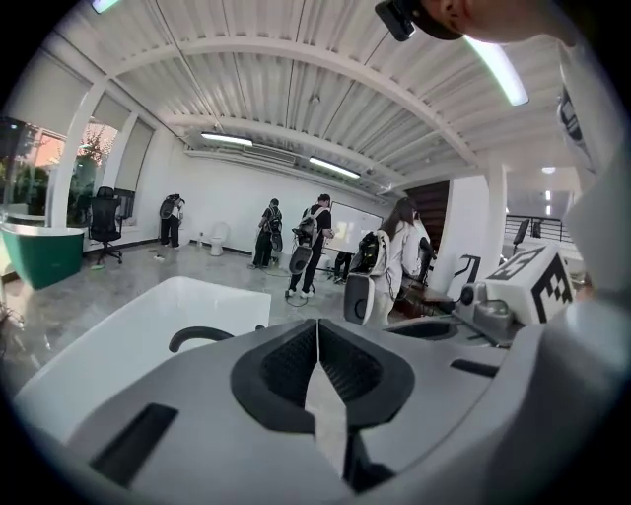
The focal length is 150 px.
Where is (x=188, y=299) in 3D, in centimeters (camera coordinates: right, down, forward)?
(-88.4, 35.9, 82.0)

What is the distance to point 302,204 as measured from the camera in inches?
159.01

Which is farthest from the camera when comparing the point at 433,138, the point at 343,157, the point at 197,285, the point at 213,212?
the point at 213,212

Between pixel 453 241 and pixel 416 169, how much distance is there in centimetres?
160.6

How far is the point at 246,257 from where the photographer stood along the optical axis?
12.046ft

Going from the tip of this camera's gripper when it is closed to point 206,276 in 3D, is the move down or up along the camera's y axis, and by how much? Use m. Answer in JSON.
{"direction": "down", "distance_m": 0.420}

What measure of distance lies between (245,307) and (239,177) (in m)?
3.848

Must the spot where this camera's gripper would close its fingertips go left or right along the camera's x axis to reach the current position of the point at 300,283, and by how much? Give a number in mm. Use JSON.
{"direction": "left", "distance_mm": 305}

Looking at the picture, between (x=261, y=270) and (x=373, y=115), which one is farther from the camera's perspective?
(x=261, y=270)

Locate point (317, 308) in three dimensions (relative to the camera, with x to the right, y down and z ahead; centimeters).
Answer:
(2.6, 87.3, 205.9)

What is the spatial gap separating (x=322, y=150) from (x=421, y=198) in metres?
2.601

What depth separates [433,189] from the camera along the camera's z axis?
8.704 feet

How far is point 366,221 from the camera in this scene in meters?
2.892

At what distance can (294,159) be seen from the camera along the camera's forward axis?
3194 mm

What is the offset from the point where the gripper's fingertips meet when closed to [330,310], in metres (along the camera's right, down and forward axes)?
(0.205, 0.854, 1.953)

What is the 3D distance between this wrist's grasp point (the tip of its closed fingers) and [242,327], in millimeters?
1086

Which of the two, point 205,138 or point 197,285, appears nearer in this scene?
point 197,285

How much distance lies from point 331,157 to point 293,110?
143.1 centimetres

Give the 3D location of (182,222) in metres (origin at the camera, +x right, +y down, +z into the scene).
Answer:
(-3.682, -0.703, 3.286)

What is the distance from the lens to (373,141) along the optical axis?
2182mm

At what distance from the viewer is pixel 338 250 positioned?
2.872 meters

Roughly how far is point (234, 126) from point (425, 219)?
4793 mm

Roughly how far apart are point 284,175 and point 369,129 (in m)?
2.553

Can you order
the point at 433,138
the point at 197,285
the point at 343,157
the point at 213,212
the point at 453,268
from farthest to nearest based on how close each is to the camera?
1. the point at 213,212
2. the point at 343,157
3. the point at 453,268
4. the point at 433,138
5. the point at 197,285

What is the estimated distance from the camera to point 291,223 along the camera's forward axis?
13.298 feet

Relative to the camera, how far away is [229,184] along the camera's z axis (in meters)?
3.509

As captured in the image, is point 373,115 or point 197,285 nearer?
point 197,285
